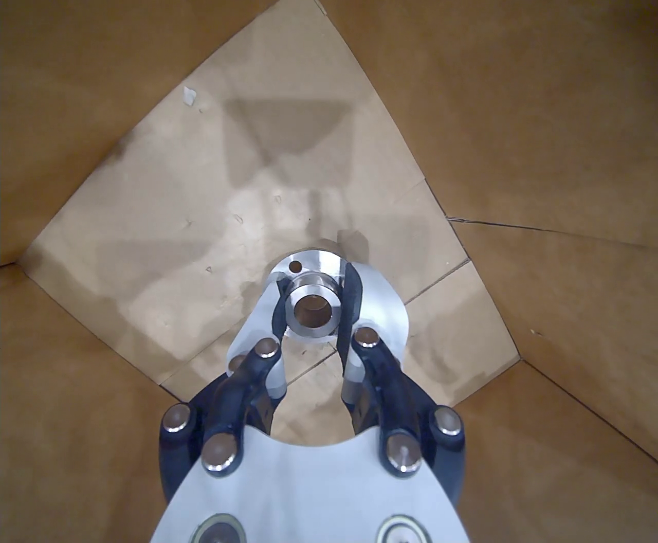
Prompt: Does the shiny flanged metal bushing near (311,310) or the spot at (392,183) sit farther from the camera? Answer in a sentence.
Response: The spot at (392,183), it's more distant.

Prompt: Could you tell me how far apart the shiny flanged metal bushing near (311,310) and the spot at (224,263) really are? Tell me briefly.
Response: About 70mm, straight-line.

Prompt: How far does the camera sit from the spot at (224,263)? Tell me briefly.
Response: Roughly 164mm from the viewpoint.

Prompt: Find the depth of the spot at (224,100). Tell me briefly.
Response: Maybe 135mm.

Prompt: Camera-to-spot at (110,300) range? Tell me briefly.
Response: 161mm or so.

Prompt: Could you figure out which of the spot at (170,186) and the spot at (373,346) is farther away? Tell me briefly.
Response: Probably the spot at (170,186).

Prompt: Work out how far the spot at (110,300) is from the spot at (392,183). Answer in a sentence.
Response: The distance is about 202mm.

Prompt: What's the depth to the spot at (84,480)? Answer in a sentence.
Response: Its depth is about 120mm.

